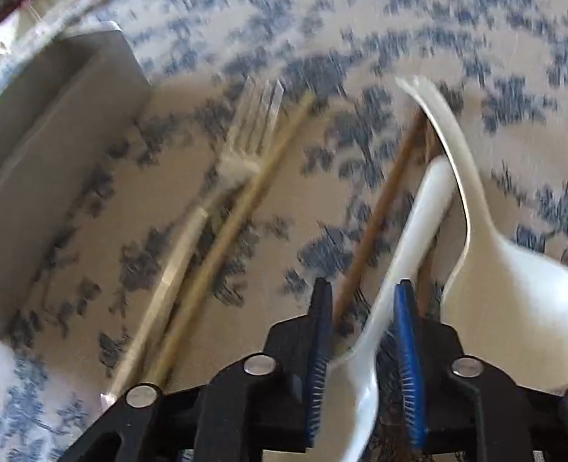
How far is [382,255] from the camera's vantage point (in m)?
0.152

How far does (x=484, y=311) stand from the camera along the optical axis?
126mm

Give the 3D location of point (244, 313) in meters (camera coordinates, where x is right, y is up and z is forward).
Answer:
(-0.017, -0.033, 0.154)

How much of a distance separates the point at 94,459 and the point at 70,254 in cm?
16.3

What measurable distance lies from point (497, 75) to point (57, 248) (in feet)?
0.914

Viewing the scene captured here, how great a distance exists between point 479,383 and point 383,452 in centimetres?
6.5

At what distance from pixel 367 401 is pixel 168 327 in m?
0.087

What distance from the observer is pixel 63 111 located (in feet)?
0.618

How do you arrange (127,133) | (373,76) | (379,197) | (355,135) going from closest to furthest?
1. (379,197)
2. (355,135)
3. (373,76)
4. (127,133)

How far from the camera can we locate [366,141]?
18.5 centimetres

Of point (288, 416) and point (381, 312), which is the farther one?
point (381, 312)

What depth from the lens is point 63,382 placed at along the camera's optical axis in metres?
0.157

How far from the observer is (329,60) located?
0.226 m

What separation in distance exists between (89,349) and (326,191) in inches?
5.38

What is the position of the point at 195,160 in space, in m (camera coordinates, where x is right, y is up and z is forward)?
(-0.049, 0.037, 0.207)

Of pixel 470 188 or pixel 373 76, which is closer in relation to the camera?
pixel 470 188

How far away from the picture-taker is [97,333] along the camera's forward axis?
0.166m

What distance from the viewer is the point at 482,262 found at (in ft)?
0.437

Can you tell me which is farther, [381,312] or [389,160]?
[389,160]

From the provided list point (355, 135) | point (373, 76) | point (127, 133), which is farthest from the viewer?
point (127, 133)

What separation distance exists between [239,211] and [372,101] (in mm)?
93

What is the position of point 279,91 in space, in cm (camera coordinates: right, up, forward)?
(-0.5, 8.2, 22.0)

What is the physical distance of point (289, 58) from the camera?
9.32 inches
